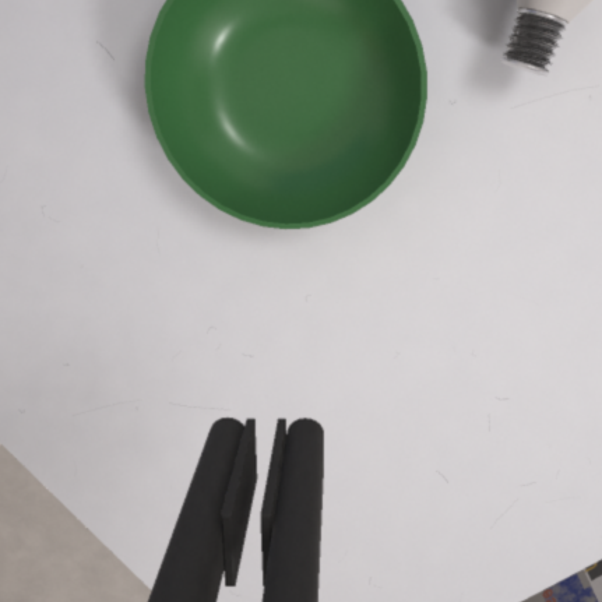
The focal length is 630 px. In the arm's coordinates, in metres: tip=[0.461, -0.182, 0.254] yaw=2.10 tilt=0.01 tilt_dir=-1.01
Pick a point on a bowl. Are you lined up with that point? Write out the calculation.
Bowl: at (285, 81)
Spot straight below the gripper: (313, 237)
Gap right in the image: about -0.014 m
Gap up in the image: about 0.088 m
Image right, in the arm's axes = (cos(yaw), sin(yaw)) = (cos(2.10), sin(2.10)) = (-0.505, 0.863)
Image up, in the arm's axes = (-sin(yaw), cos(yaw)) = (-0.863, -0.505)
Move = gap right * image right + gap up * image up = -0.014 * (-0.505, 0.863) + 0.088 * (-0.863, -0.505) = (-0.069, -0.057) m
Goal = tip + move = (0.461, -0.182) + (-0.069, -0.057) = (0.392, -0.239) m
Distance to move = sqrt((-0.069)^2 + (-0.057)^2) = 0.089 m
Lined up (within 0.02 m)? 0.089 >= 0.02, so no
